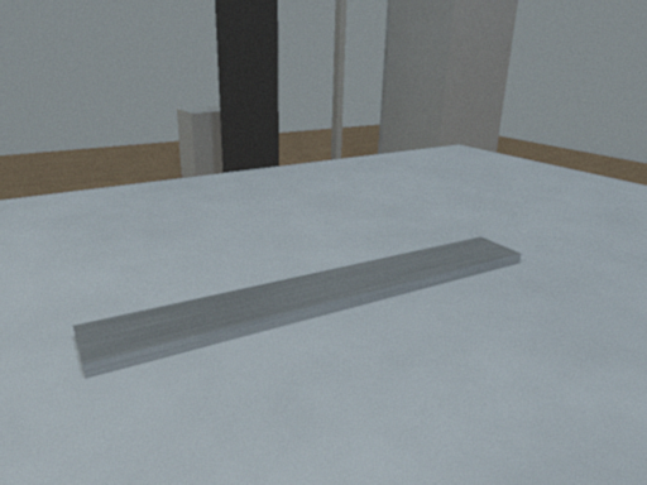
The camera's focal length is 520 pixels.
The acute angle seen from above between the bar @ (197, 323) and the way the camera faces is 59°.
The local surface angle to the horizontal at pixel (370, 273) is 0°.
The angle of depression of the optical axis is 21°.
